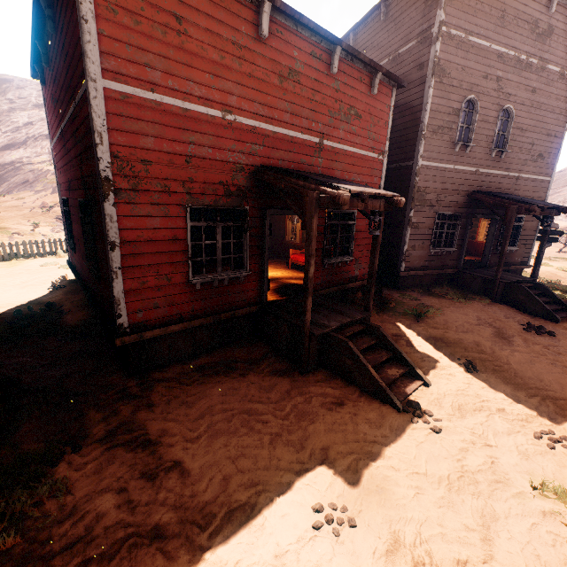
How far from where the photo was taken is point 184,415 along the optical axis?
462 cm

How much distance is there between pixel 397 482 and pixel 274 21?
26.8ft

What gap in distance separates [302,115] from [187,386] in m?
6.40

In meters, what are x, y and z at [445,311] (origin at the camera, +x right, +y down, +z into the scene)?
(5.23, 0.90, 9.16)

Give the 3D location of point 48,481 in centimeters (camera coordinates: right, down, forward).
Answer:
(-279, 235, 337)

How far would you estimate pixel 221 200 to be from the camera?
19.0 feet

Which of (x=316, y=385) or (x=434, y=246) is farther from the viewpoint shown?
(x=434, y=246)

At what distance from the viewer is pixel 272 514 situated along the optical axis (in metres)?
3.19

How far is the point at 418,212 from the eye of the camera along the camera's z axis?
10.7 meters

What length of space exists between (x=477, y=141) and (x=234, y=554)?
13.9 meters

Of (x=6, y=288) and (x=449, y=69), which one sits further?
(x=6, y=288)

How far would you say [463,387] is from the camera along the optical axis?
5660mm

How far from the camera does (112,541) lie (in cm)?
287

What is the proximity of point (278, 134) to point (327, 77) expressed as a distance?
2098 millimetres

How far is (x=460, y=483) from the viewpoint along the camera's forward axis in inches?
143

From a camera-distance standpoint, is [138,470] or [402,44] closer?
[138,470]

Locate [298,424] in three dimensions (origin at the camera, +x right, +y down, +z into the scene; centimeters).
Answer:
(23, 224, 450)

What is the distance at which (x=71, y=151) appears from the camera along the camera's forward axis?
646 centimetres

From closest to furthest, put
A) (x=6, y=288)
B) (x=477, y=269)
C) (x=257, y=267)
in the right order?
(x=257, y=267), (x=6, y=288), (x=477, y=269)

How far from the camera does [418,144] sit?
9969mm

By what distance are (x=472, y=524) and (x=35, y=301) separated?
1194 cm

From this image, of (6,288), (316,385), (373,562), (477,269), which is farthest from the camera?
(477,269)

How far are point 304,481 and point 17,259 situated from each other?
54.5 ft
